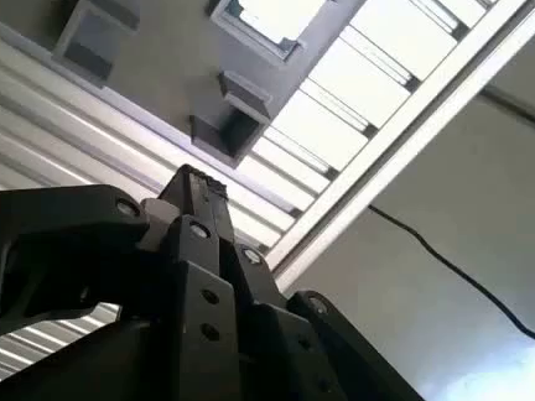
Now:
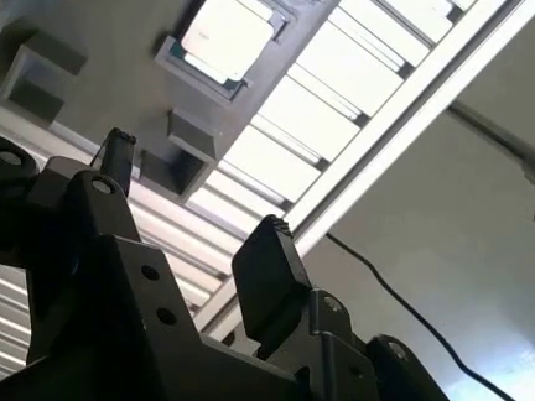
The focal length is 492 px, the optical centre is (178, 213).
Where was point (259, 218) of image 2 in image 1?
[304, 187]
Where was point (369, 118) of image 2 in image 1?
[420, 82]
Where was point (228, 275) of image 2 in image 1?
[269, 247]
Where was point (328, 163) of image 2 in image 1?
[376, 130]
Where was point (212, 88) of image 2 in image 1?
[267, 48]
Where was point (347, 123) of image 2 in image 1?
[397, 87]
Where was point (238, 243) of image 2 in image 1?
[278, 213]
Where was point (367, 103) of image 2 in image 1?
[418, 66]
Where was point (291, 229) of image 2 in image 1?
[333, 202]
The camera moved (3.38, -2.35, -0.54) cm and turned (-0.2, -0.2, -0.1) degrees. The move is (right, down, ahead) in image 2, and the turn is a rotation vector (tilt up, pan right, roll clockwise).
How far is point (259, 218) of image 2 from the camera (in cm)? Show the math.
Match in image 1: (304, 187)
Lens distortion: small
Corrected for the turn = (304, 187) rotated by (0.2, 0.2, 0.1) degrees = (306, 185)
Parallax in x = 306 - 259 = 47 px
Pixels from centre = 306 - 178 = 128 px
Depth = (focal length × move right - pixels from centre × move ahead) / parallax = (492 × 3.38 - 128 × (-0.54)) / 47 = (1662.96 - (-69.12)) / 47 = 1732.08 / 47 = 36.9 cm
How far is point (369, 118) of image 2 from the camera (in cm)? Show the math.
Match in image 1: (420, 82)
Lens distortion: small
Corrected for the turn = (420, 82) rotated by (0.2, 0.2, 0.1) degrees = (423, 80)
Parallax in x = 423 - 369 = 54 px
Pixels from centre = 423 - 178 = 245 px
Depth = (focal length × move right - pixels from centre × move ahead) / parallax = (492 × 3.38 - 245 × (-0.54)) / 54 = (1662.96 - (-132.3)) / 54 = 1795.26 / 54 = 33.2 cm
